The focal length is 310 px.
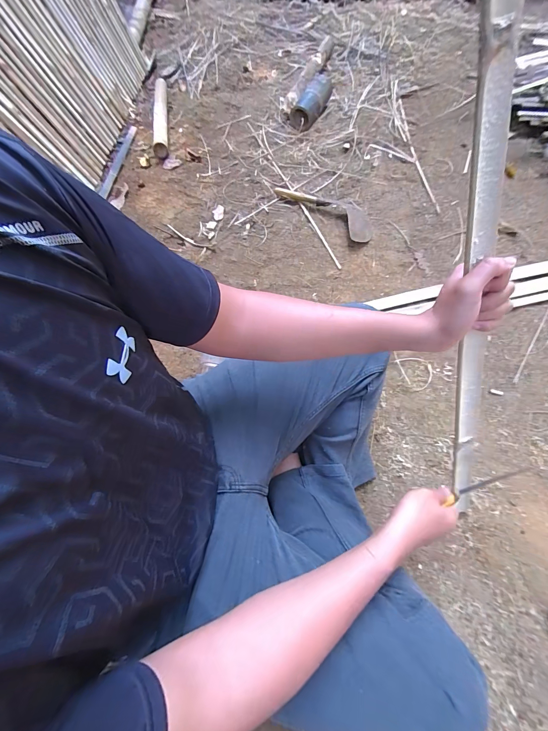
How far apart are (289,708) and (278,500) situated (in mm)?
251

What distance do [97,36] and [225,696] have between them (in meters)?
2.28

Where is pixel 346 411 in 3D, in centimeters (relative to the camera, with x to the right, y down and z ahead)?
(13.5, 8.6, 57.4)

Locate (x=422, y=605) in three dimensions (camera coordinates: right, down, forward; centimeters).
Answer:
(19.3, 31.2, 40.0)

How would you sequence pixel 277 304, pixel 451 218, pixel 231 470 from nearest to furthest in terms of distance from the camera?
1. pixel 277 304
2. pixel 231 470
3. pixel 451 218

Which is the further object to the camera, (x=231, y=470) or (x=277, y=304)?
(x=231, y=470)

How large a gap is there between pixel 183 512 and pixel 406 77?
6.342ft

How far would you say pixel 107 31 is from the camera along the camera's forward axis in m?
1.51

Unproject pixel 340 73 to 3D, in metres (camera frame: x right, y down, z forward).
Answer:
(0.319, -1.405, 1.478)

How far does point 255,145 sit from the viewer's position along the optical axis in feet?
4.28

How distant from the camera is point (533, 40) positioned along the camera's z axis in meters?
1.47

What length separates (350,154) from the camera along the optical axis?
1.19 m

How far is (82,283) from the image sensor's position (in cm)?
22.5

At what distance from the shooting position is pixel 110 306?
249 mm

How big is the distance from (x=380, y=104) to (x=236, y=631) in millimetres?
1809

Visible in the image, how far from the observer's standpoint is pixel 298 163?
121.6cm

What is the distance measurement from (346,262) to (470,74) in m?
1.12

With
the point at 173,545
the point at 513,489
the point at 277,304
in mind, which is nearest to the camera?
the point at 173,545

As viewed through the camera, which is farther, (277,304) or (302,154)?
(302,154)

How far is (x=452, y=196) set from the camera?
1073 mm

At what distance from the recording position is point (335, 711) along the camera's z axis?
0.35 meters

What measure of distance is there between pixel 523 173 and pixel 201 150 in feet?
4.06

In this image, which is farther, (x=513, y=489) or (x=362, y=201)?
(x=362, y=201)
